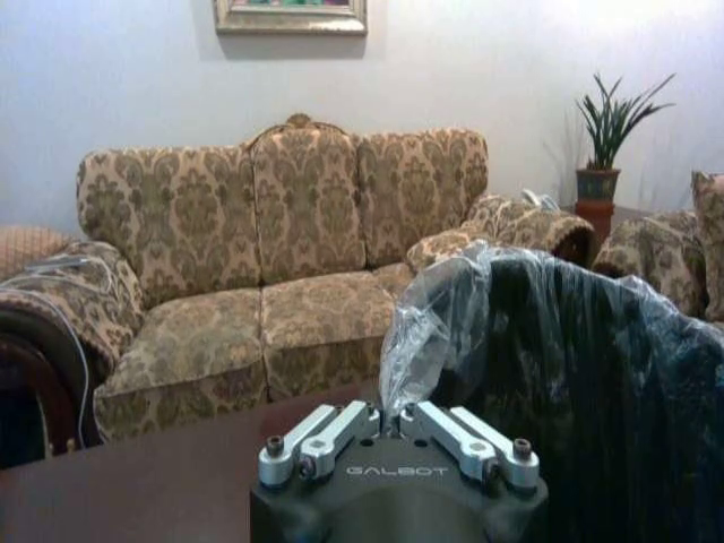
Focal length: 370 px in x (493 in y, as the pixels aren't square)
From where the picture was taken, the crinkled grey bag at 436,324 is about 25.9cm away.
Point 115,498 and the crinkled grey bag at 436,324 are 75.2cm apart.
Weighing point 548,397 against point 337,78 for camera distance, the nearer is point 548,397.
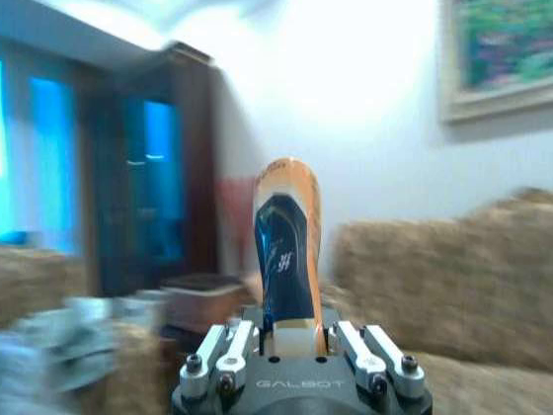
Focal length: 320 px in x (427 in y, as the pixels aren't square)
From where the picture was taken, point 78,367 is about 116.7cm away.
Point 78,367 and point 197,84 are 192.0cm apart.
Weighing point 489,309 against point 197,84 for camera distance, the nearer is point 489,309.
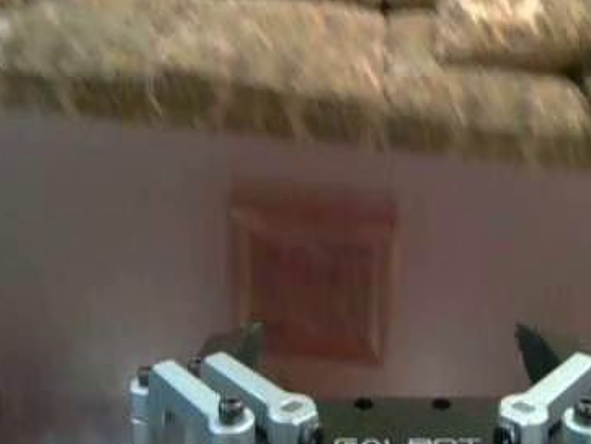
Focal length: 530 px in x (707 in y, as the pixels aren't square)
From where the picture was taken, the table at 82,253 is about 68.7cm away.
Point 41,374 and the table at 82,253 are 15.9cm apart.
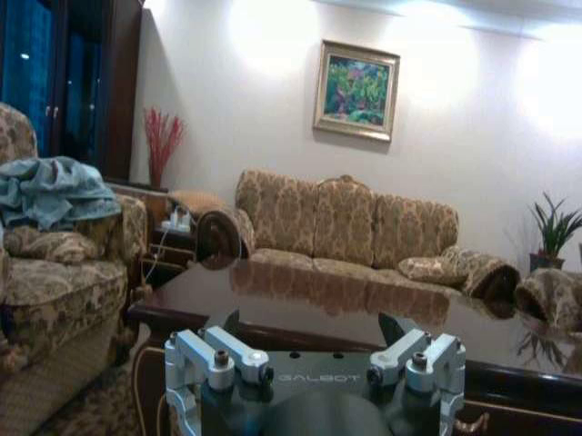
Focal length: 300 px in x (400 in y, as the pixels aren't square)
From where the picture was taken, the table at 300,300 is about 115.3cm away.
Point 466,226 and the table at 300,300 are 250.7cm apart.
